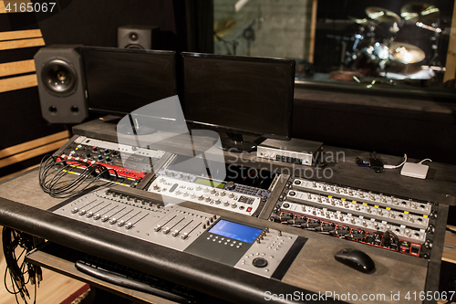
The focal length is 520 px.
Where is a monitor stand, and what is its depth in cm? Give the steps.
Position in the image: (135, 128)
Opposite edges: (117, 126), (156, 130)
Apparent size = sqrt((156 - 117)^2 + (130 - 126)^2) = 39 px
Real size: about 17.2 cm
Depth = focal length * real size / apparent size = 520 * 17.2 / 39 = 229.3 cm
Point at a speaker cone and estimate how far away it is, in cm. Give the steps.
Position in the image: (58, 77)
Opposite edges: (46, 63), (70, 91)
Apparent size = sqrt((70 - 46)^2 + (91 - 63)^2) = 37 px
Real size: about 17.1 cm
Depth = focal length * real size / apparent size = 520 * 17.1 / 37 = 240.3 cm
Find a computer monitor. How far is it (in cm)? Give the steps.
Position in the image: (239, 96)
Opposite edges: (183, 81), (292, 110)
Apparent size = sqrt((292 - 183)^2 + (110 - 81)^2) = 113 px
Real size: about 42.9 cm
Depth = focal length * real size / apparent size = 520 * 42.9 / 113 = 197.4 cm
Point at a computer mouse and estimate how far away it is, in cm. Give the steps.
Position in the image: (356, 259)
Opposite edges: (336, 253), (374, 267)
Apparent size = sqrt((374 - 336)^2 + (267 - 253)^2) = 40 px
Real size: about 12.3 cm
Depth = focal length * real size / apparent size = 520 * 12.3 / 40 = 159.9 cm
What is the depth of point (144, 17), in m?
2.954
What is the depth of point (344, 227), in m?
1.739
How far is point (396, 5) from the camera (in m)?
2.807
